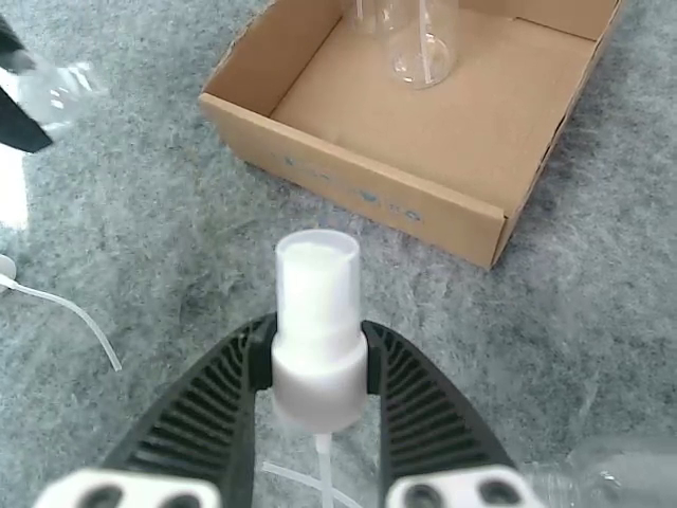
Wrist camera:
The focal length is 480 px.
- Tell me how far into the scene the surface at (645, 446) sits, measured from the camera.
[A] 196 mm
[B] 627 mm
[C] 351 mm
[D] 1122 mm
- A
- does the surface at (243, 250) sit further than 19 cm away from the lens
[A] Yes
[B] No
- A
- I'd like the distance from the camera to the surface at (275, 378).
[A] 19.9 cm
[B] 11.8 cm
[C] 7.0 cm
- B
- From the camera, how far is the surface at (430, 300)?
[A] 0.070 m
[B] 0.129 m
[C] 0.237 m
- C
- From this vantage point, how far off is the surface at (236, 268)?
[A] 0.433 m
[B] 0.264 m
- B
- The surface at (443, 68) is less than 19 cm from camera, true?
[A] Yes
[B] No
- B
